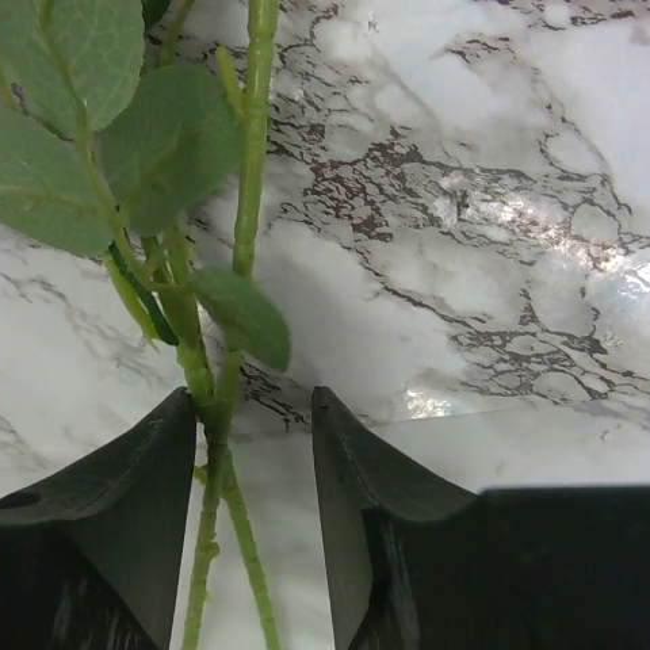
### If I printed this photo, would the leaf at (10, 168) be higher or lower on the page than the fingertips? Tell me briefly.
In the photo, the leaf at (10, 168) appears higher than the fingertips.

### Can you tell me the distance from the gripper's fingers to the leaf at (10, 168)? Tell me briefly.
Distance is 82 millimeters.

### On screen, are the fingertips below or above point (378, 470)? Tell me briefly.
In the photo, the fingertips are above point (378, 470).

